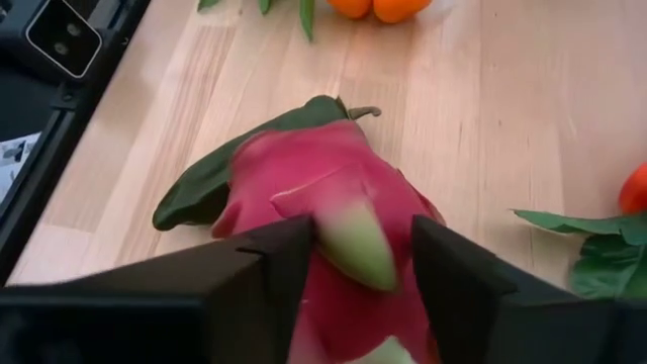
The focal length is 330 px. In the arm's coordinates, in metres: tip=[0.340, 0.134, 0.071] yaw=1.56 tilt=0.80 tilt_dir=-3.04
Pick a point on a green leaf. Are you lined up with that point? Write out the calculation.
Green leaf: pixel (610, 268)
Going straight down, the gripper lands at: (355, 239)
Offset right in the image ≈ 0.129 m
Offset up in the image ≈ 0.002 m
Image right, in the arm's axes = (cos(yaw), sin(yaw)) = (cos(1.56), sin(1.56)) = (0.011, 1.000)
Image up, in the arm's axes = (-sin(yaw), cos(yaw)) = (-1.000, 0.011)
Move = offset right × image right + offset up × image up = 0.129 × (0.011, 1.000) + 0.002 × (-1.000, 0.011) = (-0.001, 0.129) m
Goal = tip + move = (0.340, 0.134) + (-0.001, 0.129) = (0.339, 0.263) m
Distance to move = √((-0.001)² + 0.129²) = 0.129 m
Lined up (within 0.02 m)? 0.129 ≥ 0.02, so no
